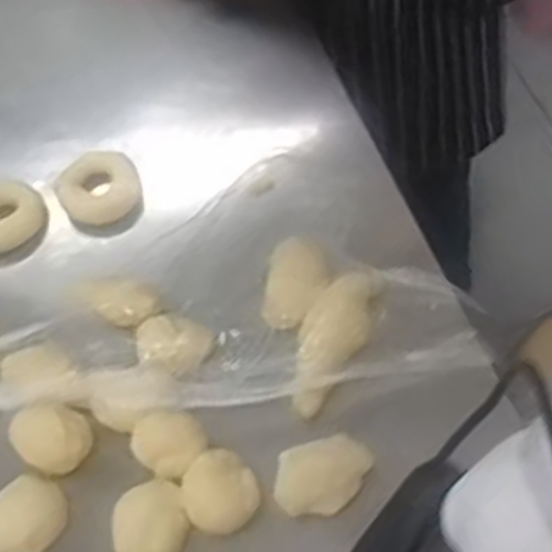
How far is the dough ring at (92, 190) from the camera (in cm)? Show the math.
Edge pixels: (53, 190), (141, 190)
Physical size ≈ 7.0 cm
Size in pixels = 141 − 53 = 88 px
Focal length ≈ 940 px
Depth = focal length × physical size / size in pixels = 940 × 7.0 / 88 = 74.8 cm
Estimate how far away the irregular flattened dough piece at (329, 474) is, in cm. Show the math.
Edge pixels: (277, 464), (374, 464)
Physical size ≈ 6.2 cm
Size in pixels = 374 − 277 = 97 px
Depth = focal length × physical size / size in pixels = 940 × 6.2 / 97 = 60.1 cm
